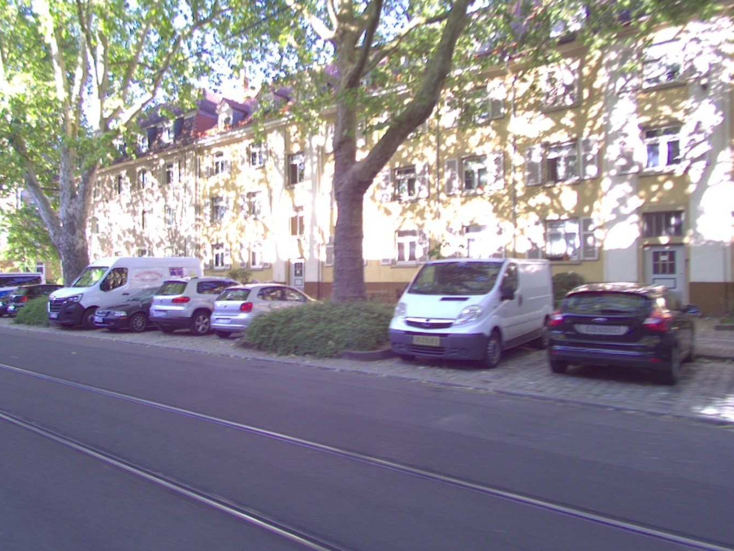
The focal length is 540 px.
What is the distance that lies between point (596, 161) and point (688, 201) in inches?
127

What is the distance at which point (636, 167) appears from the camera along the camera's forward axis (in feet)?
65.8

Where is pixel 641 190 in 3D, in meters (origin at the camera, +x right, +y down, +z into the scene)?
(9.45, -2.87, 20.02)

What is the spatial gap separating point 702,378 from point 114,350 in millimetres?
12139

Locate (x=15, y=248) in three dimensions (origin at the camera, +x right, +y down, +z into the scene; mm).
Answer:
(-33500, -2526, 48179)

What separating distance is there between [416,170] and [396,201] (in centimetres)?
176

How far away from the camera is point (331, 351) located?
10575mm

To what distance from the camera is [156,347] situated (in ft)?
43.6

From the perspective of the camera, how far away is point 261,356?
11429mm

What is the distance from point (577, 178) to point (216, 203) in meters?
21.6

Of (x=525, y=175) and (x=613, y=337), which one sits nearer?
(x=613, y=337)

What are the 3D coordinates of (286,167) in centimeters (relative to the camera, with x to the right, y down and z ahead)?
(-457, -585, 2990)

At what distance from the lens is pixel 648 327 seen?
808 cm

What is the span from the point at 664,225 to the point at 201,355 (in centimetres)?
1635

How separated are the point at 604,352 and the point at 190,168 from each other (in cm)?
3120

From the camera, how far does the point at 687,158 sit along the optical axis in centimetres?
1922

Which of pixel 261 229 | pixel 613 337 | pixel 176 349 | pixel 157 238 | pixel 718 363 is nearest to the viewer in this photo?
pixel 613 337

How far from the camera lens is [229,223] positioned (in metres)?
32.7

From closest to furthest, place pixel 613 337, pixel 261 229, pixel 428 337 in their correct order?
pixel 613 337
pixel 428 337
pixel 261 229

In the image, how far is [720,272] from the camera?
18725 mm

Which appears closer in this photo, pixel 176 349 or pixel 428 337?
pixel 428 337

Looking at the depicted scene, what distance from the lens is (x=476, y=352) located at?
9.25m

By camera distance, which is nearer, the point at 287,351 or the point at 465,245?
the point at 287,351
